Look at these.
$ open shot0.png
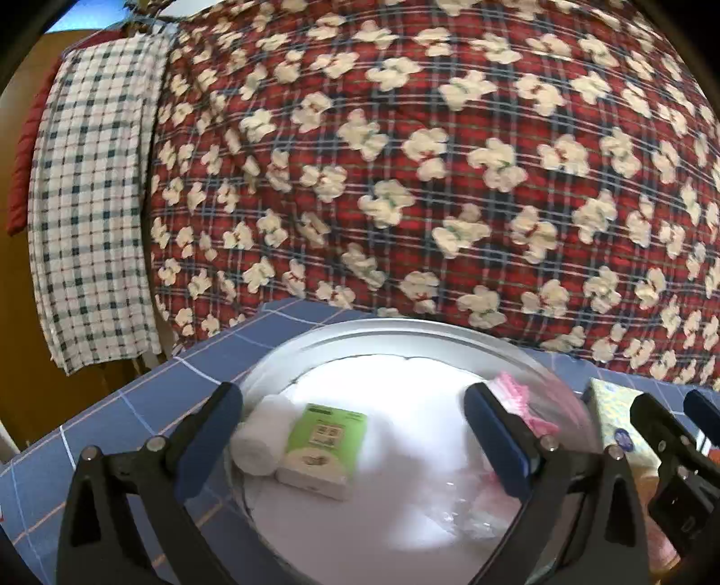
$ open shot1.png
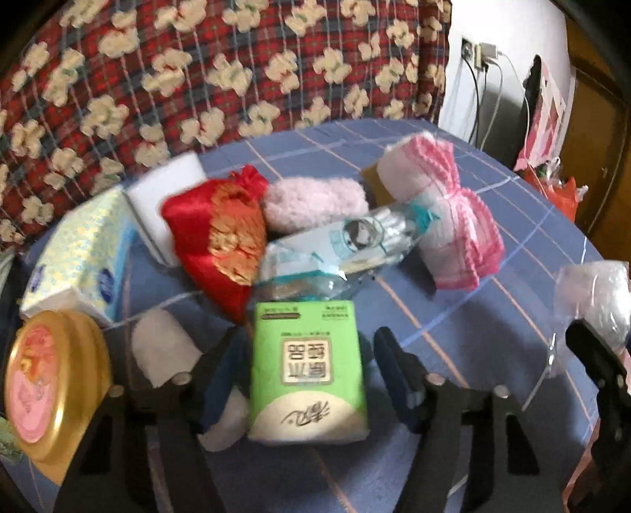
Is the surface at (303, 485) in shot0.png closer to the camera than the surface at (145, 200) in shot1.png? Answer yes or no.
no
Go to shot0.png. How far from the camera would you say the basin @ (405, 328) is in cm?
30.1 centimeters
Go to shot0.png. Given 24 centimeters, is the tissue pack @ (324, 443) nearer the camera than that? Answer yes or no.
yes
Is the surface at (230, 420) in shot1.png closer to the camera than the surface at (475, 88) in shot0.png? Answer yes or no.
yes
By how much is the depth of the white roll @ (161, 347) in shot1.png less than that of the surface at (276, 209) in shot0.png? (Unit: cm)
37.4 centimeters
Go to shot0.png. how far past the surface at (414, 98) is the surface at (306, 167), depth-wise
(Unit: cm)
9.7 centimeters
